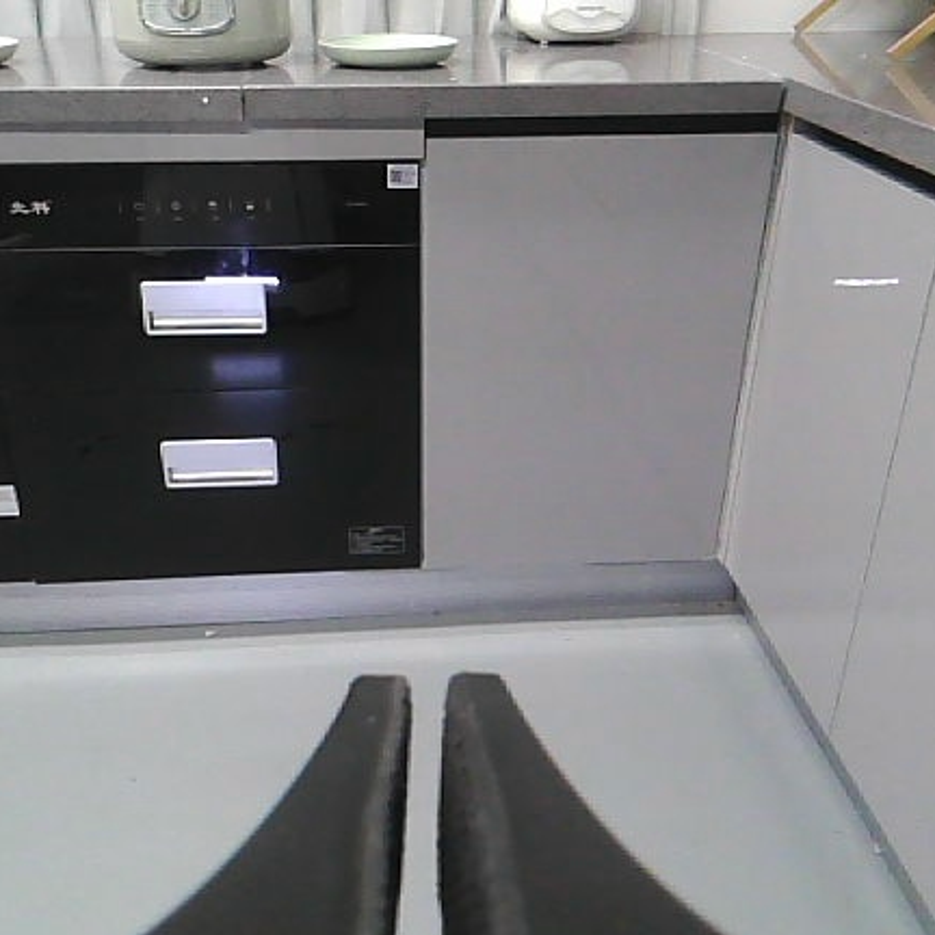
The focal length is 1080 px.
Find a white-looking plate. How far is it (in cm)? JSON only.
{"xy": [375, 48], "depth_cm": 145.1}
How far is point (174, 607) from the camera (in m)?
1.701
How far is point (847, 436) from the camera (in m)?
1.233
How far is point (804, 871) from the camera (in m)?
1.260
